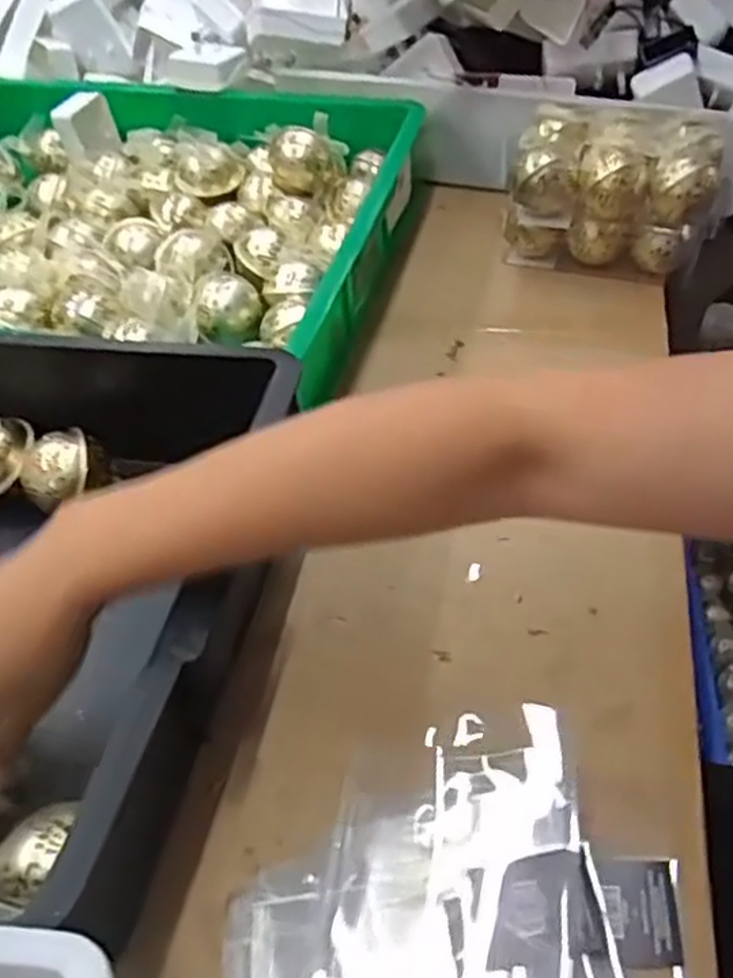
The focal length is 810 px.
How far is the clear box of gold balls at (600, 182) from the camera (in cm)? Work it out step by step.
Endpoints: (507, 186), (721, 186)
True size: about 18.6 cm
Size in pixels = 721 - 507 = 214 px
Depth = focal length * true size / size in pixels = 810 * 18.6 / 214 = 70.4 cm
